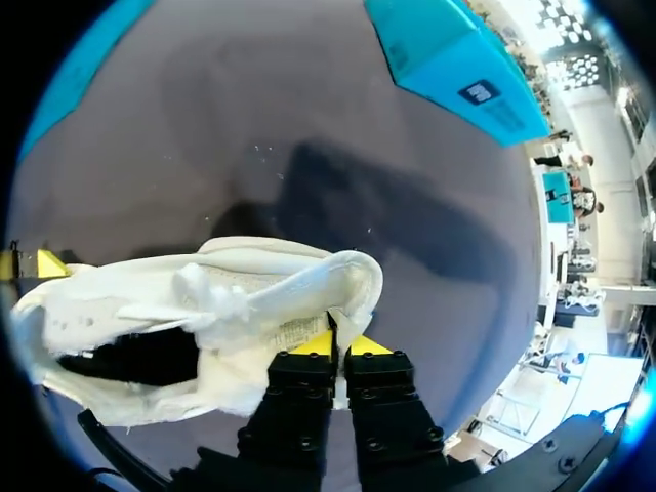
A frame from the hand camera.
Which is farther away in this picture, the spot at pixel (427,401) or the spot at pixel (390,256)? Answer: The spot at pixel (427,401).
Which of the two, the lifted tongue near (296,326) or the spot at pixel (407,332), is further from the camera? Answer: The spot at pixel (407,332).
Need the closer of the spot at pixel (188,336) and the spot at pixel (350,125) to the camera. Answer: The spot at pixel (188,336).
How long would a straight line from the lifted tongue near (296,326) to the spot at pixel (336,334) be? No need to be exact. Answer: 1 inch.
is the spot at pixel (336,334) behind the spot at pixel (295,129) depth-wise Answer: No.
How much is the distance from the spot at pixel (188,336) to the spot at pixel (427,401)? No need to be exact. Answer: 12 inches.
